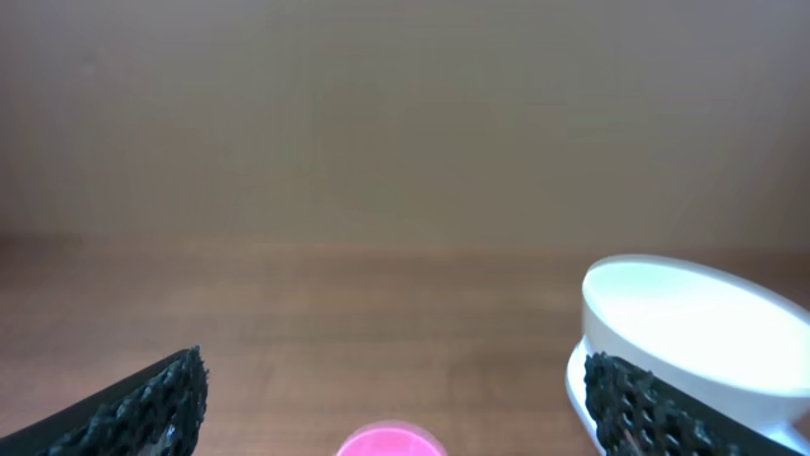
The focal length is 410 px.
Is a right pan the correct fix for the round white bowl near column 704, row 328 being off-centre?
yes
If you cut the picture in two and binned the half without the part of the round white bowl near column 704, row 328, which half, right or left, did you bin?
left
